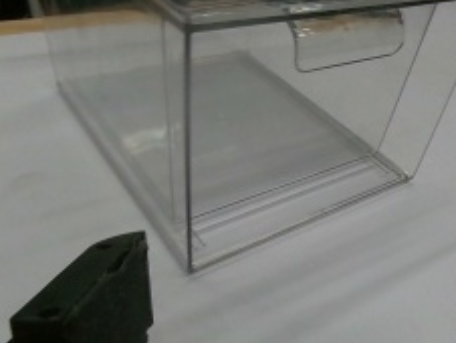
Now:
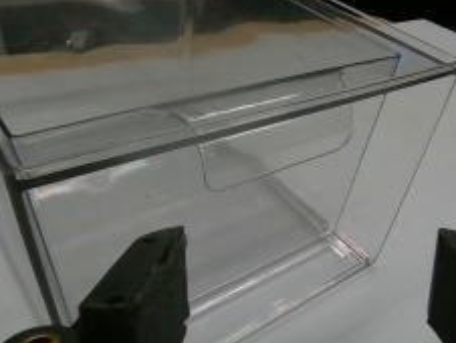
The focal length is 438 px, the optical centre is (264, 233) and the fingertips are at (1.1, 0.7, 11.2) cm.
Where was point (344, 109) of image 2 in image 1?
[401, 16]
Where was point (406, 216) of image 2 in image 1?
[439, 148]
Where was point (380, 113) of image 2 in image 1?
[428, 26]
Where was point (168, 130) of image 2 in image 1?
[276, 6]
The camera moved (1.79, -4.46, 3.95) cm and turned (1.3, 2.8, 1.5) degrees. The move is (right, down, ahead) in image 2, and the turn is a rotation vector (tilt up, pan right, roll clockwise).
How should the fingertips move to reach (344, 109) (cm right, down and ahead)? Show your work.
Match in image 1: (401, 16)
Lens distortion: small
Corrected for the turn = (401, 16) rotated by (-1.3, -2.8, -1.5) degrees = (371, 28)
Disparity in y = 28 - 109 = -81 px
Pixels from centre = 28 - 233 = -205 px
Depth = (focal length · move down - pixels from centre · move ahead) / disparity = (438 · (-4.46) - (-205) · 3.95) / (-81) = (-1953.48 - (-809.75)) / (-81) = -1143.73 / (-81) = 14.1 cm
Right of the camera = (x - centre x) · depth / focal length = (344 - 264) · 14.1 / 438 = 2.6 cm
Down from the camera = (y - centre y) · depth / focal length = (109 - 233) · 14.1 / 438 = -4.0 cm
From the fingertips = (right, down, depth) - fingertips = (2.6, -4.0, 14.1) - (1.1, 0.7, 11.2) = (1.5, -4.7, 2.9) cm
Between the fingers? no
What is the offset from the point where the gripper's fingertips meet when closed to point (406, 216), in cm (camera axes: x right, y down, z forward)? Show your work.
Match in image 1: (439, 148)
Lens distortion: small
Corrected for the turn = (439, 148) rotated by (-1.3, -2.8, -1.5) degrees = (412, 156)
Disparity in y = 156 - 216 = -60 px
Pixels from centre = 156 - 233 = -77 px
Depth = (focal length · move down - pixels from centre · move ahead) / disparity = (438 · (-4.46) - (-77) · 3.95) / (-60) = (-1953.48 - (-304.15)) / (-60) = -1649.33 / (-60) = 27.5 cm
Right of the camera = (x - centre x) · depth / focal length = (406 - 264) · 27.5 / 438 = 8.9 cm
Down from the camera = (y - centre y) · depth / focal length = (216 - 233) · 27.5 / 438 = -1.1 cm
From the fingertips = (right, down, depth) - fingertips = (8.9, -1.1, 27.5) - (1.1, 0.7, 11.2) = (7.8, -1.8, 16.3) cm
Between the fingers? no
